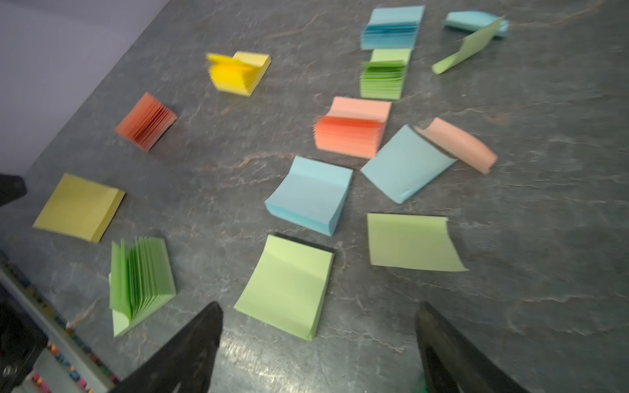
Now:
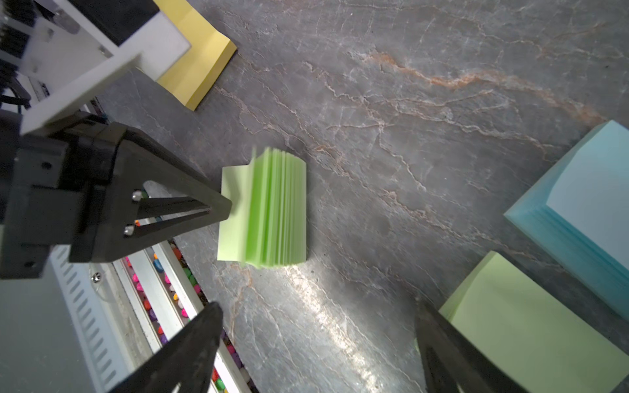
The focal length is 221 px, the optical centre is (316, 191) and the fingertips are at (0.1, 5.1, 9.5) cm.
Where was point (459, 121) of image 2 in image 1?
[247, 181]
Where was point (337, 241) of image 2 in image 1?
[198, 276]
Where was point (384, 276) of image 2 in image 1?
[227, 281]
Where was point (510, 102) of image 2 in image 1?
[266, 163]
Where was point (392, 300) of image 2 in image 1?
[234, 293]
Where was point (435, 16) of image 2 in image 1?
[227, 139]
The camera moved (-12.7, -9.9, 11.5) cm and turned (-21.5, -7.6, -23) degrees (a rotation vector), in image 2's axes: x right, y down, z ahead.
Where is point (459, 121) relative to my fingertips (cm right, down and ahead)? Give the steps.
Same point in image 1: (247, 181)
Lens distortion: small
Corrected for the turn = (247, 181) rotated by (21.5, 7.6, 23) degrees = (299, 72)
Shift in x = 299 - 459 = -160 px
Pixels from centre = 299 - 316 = -17 px
Depth = (focal length × move right - pixels from centre × move ahead) / shift = (221 × (-12.7) - (-17) × 11.5) / (-160) = (-2806.7 - (-195.5)) / (-160) = -2611.2 / (-160) = 16.3 cm
Right of the camera ≈ 10.6 cm
Down from the camera ≈ -4.8 cm
Offset = (right, down, depth) - fingertips = (10.6, -4.8, 16.3) - (0.1, 5.1, 9.5) = (10.5, -9.9, 6.8) cm
Between the fingers? no
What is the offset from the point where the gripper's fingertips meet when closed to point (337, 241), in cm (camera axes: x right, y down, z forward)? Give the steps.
Same point in image 1: (198, 276)
Lens distortion: small
Corrected for the turn = (198, 276) rotated by (21.5, 7.6, 23) degrees = (230, 147)
Shift in x = 230 - 337 = -107 px
Pixels from centre = 230 - 316 = -86 px
Depth = (focal length × move right - pixels from centre × move ahead) / shift = (221 × (-12.7) - (-86) × 11.5) / (-107) = (-2806.7 - (-989)) / (-107) = -1817.7 / (-107) = 17.0 cm
Right of the camera ≈ 1.7 cm
Down from the camera ≈ 3.6 cm
Offset = (right, down, depth) - fingertips = (1.7, 3.6, 17.0) - (0.1, 5.1, 9.5) = (1.6, -1.5, 7.5) cm
Between the fingers? no
